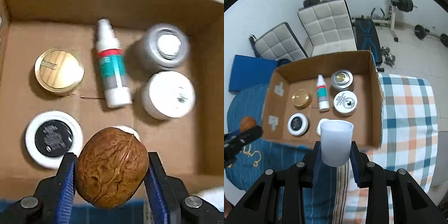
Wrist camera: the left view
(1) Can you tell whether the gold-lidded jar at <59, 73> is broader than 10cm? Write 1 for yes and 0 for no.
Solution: 0
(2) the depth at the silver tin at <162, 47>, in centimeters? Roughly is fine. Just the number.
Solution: 31
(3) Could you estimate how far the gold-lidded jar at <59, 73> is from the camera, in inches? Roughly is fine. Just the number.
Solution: 12
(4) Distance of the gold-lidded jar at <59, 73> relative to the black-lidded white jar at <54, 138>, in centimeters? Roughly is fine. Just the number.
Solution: 9
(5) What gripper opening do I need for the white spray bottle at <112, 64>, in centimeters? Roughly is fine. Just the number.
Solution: 4
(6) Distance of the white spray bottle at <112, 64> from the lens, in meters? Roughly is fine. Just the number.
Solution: 0.32
